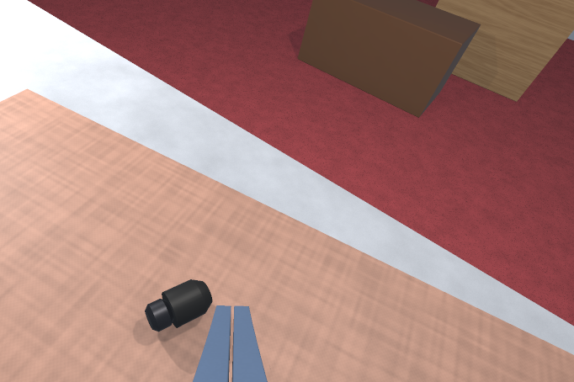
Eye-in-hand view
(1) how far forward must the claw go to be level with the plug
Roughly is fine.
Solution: around 9 cm
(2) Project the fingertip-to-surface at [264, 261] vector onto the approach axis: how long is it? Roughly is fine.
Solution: around 16 cm
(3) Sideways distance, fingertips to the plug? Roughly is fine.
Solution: left 3 cm
